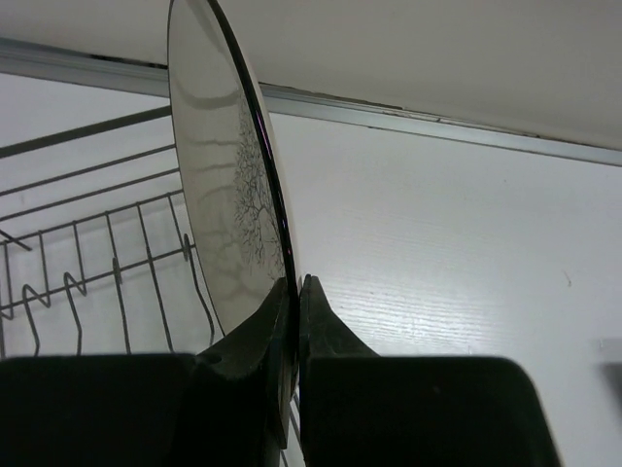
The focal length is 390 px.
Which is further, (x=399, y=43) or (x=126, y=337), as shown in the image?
(x=399, y=43)

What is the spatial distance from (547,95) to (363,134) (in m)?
0.208

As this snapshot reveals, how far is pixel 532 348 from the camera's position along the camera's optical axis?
35.9 centimetres

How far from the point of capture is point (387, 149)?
435 millimetres

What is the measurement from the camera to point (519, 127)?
47.1 centimetres

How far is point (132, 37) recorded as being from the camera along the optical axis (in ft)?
1.427

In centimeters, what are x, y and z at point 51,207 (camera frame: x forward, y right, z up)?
(38.2, -26.3, 2.9)

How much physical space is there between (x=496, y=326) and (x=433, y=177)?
0.550 feet

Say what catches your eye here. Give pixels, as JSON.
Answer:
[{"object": "plate", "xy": [228, 194]}, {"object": "rack wires", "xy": [97, 243]}]

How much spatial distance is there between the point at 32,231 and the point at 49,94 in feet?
0.564

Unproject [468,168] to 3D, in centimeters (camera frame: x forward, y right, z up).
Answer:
(43.2, 17.6, 7.6)

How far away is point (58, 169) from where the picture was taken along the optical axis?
0.398 meters

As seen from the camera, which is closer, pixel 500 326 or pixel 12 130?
pixel 500 326

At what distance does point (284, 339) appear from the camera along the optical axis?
0.087 meters

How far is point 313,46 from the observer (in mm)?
410

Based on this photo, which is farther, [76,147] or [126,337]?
[76,147]

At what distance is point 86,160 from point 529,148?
49.9 centimetres

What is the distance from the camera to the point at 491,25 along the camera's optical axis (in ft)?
1.183
